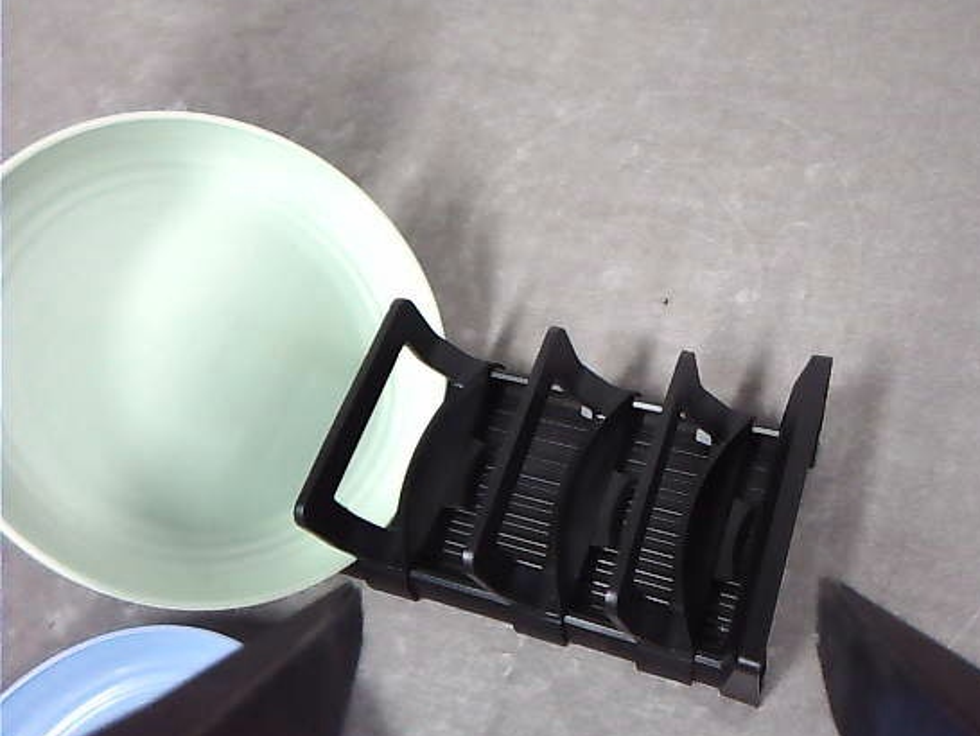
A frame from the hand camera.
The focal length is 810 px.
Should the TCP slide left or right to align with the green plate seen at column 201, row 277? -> left
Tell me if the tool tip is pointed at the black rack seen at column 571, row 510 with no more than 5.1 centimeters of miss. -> No.
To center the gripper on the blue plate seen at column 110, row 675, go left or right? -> left
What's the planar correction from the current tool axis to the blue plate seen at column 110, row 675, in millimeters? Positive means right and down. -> -217, 171
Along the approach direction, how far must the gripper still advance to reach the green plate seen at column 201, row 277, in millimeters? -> 240
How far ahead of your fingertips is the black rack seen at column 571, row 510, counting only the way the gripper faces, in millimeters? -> 200
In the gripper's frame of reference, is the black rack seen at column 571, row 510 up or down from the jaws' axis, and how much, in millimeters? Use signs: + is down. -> 90
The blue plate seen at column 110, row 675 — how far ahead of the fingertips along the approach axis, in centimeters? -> 19.6
